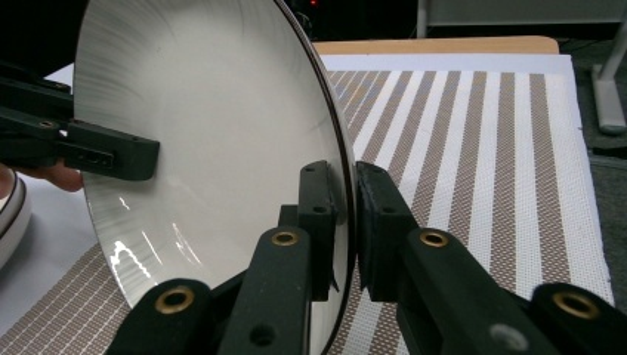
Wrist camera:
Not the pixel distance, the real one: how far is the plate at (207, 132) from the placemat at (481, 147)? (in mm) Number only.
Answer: 180
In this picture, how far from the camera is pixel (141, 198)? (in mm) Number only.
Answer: 180
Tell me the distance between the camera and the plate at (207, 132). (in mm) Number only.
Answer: 159
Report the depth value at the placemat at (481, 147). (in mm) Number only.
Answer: 221
